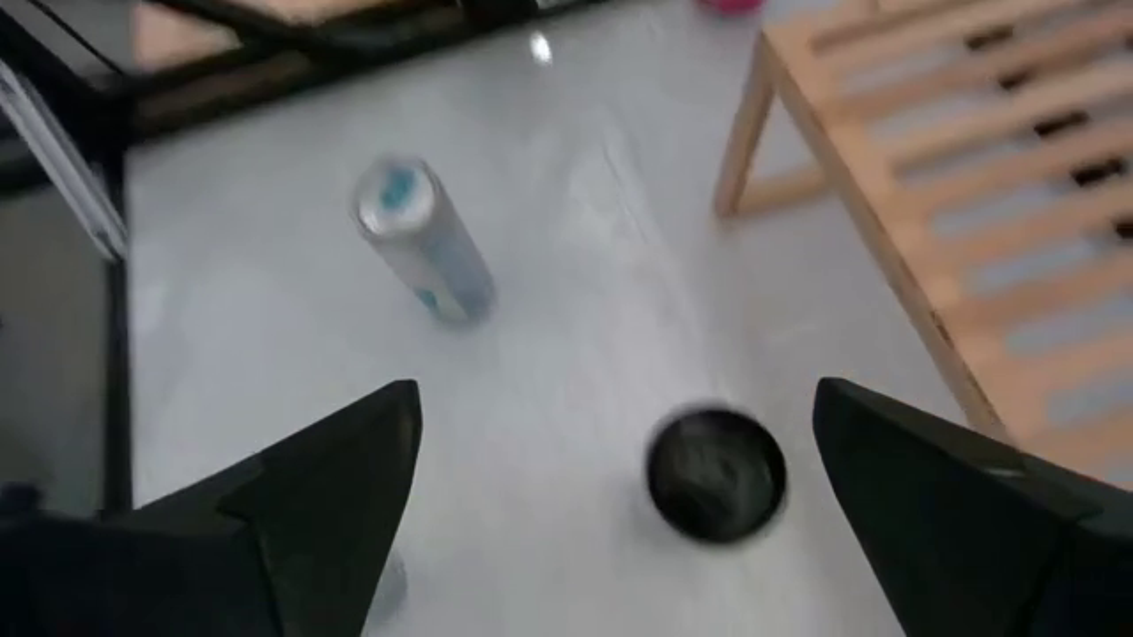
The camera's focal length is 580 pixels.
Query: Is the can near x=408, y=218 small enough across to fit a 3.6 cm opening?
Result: no
